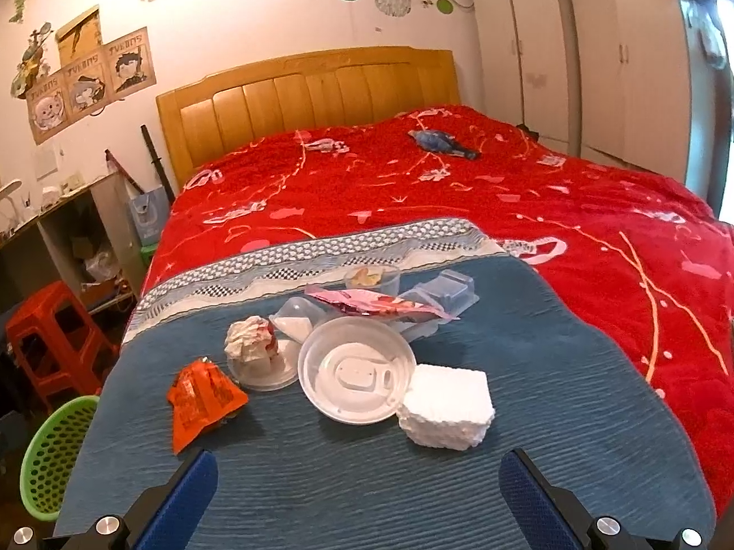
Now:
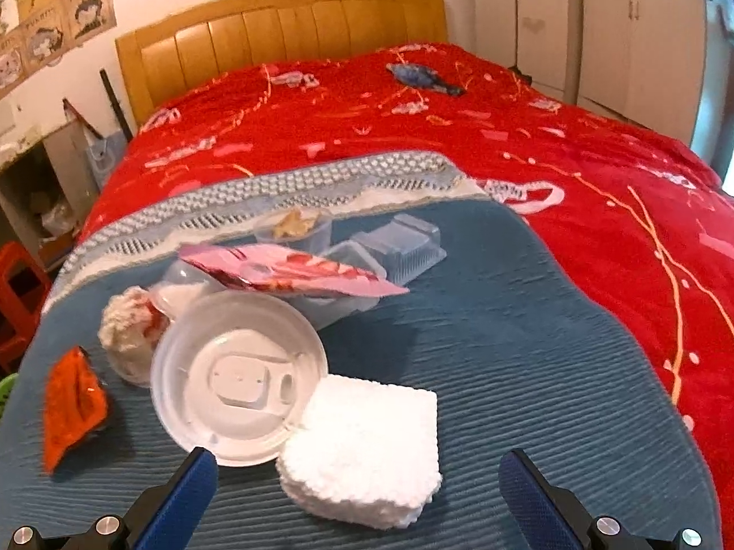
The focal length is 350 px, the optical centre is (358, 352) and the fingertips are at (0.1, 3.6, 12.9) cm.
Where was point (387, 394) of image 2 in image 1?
[456, 374]
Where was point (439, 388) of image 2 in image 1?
[486, 372]
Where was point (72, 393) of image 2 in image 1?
[206, 388]
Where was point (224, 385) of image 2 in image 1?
[347, 376]
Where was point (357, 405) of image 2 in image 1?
[440, 380]
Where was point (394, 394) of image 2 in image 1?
[460, 373]
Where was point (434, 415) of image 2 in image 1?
[486, 384]
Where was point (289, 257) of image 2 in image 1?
[379, 298]
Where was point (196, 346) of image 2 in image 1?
[323, 353]
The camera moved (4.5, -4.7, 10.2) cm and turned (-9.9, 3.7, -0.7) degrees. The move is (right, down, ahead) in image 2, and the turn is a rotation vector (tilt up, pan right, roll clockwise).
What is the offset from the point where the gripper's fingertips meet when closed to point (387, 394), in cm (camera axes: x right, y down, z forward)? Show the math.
Match in image 1: (456, 374)
Lens distortion: small
With the camera's turn undone = (456, 374) rotated by (9.9, -3.7, 0.7) degrees = (432, 314)
Disparity in y = 314 − 394 = -80 px
Pixels from centre = 314 − 352 = -38 px
Depth = (focal length × move down − pixels from centre × move ahead) / disparity = (350 × (-4.7) − (-38) × 10.2) / (-80) = (-1645 − (-387.6)) / (-80) = -1257.4 / (-80) = 15.7 cm
Right of the camera = (x − centre x) × depth / focal length = (387 − 358) × 15.7 / 350 = 1.3 cm
Down from the camera = (y − centre y) × depth / focal length = (394 − 352) × 15.7 / 350 = 1.9 cm
From the fingertips = (right, down, depth) − fingertips = (1.3, 1.9, 15.7) − (0.1, 3.6, 12.9) = (1.2, -1.7, 2.8) cm
Between the fingers? no
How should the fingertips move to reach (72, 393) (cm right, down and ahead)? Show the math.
Match in image 1: (206, 388)
Lens distortion: too large to triangulate
Estimated depth ≈ 18.1 cm
Right of the camera ≈ -20.0 cm
Down from the camera ≈ 2.8 cm
From the fingertips = (right, down, depth) − fingertips = (-20.0, 2.8, 18.1) − (0.1, 3.6, 12.9) = (-20.1, -0.8, 5.2) cm
Between the fingers? no
